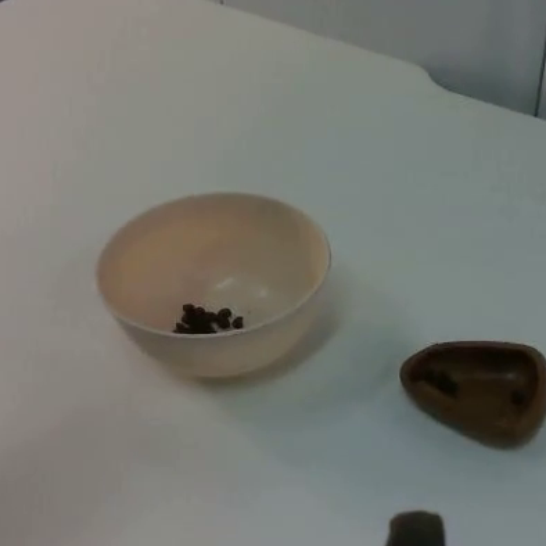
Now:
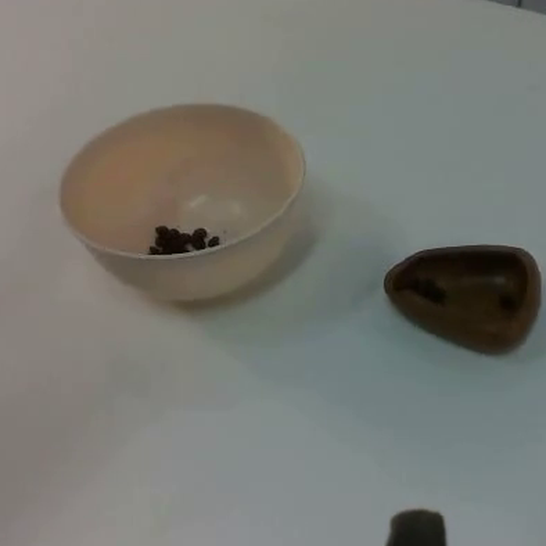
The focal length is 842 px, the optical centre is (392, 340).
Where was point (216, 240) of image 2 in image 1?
[240, 320]
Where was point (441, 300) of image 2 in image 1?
[454, 391]
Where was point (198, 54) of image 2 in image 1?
[233, 144]
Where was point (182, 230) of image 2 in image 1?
[207, 309]
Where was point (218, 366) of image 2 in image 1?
[235, 444]
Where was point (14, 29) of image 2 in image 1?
[59, 109]
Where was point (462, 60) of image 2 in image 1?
[481, 163]
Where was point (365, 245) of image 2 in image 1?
[382, 334]
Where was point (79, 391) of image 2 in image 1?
[99, 461]
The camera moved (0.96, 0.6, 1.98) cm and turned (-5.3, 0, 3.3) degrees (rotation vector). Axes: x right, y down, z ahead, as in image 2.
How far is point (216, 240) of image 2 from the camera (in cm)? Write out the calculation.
Same point in image 1: (240, 320)
Lens distortion: small
Corrected for the turn = (240, 320) rotated by (5.3, 0, -3.3) degrees = (236, 251)
Parallax in x = 236 - 216 = 20 px
Pixels from centre = 236 - 392 = -156 px
Depth = (focal length * move right - pixels from centre * move ahead) / parallax = (842 * 0.96 - (-156) * 1.98) / 20 = (808.32 - (-308.88)) / 20 = 1117.2 / 20 = 55.9 cm
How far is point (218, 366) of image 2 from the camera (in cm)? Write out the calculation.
Same point in image 1: (235, 444)
Lens distortion: small
Corrected for the turn = (235, 444) rotated by (5.3, 0, -3.3) degrees = (240, 374)
Parallax in x = 240 - 218 = 22 px
Pixels from centre = 240 - 392 = -152 px
Depth = (focal length * move right - pixels from centre * move ahead) / parallax = (842 * 0.96 - (-152) * 1.98) / 22 = (808.32 - (-300.96)) / 22 = 1109.28 / 22 = 50.4 cm
